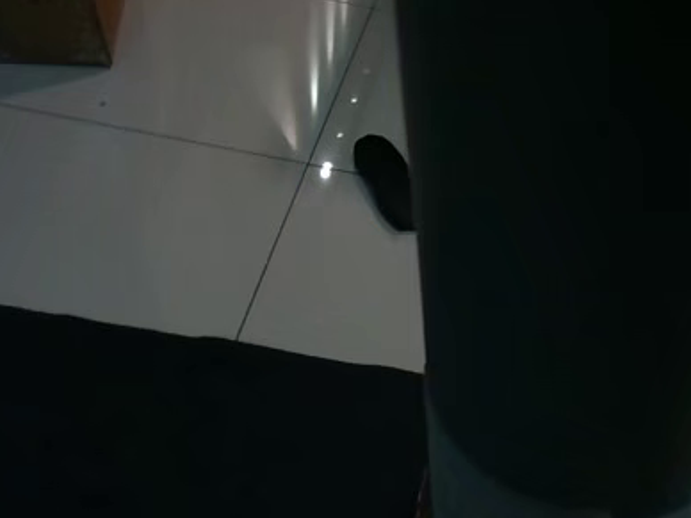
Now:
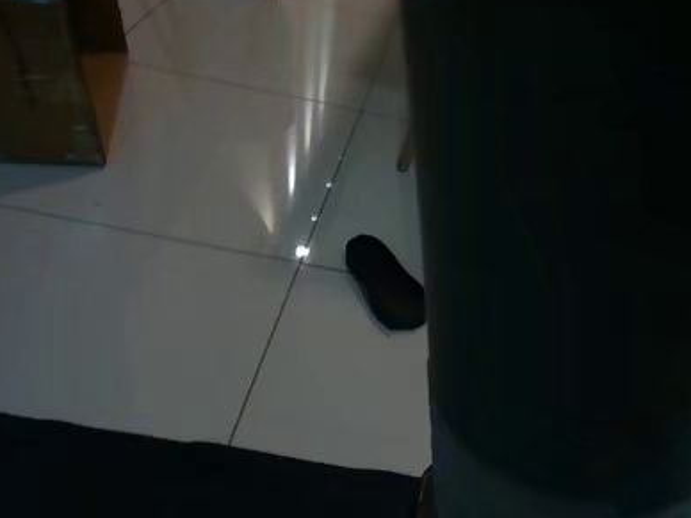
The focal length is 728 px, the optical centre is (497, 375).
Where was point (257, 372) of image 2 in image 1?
[264, 272]
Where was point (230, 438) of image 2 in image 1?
[238, 333]
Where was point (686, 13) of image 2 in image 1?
on the gripper
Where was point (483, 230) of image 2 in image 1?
on the gripper
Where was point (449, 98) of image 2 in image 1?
on the gripper
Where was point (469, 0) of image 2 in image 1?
on the gripper
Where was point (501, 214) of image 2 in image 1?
on the gripper
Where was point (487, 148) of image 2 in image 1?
on the gripper
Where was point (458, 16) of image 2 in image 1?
on the gripper
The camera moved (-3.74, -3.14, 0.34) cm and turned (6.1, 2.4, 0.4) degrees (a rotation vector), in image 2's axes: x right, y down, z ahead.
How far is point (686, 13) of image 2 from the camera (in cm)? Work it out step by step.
Same point in image 1: it moves with the camera, so can't triangulate
Depth by eye ≈ 4.4 cm
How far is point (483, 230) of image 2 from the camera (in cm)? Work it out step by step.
Same point in image 1: it moves with the camera, so can't triangulate
Depth by eye ≈ 5.7 cm
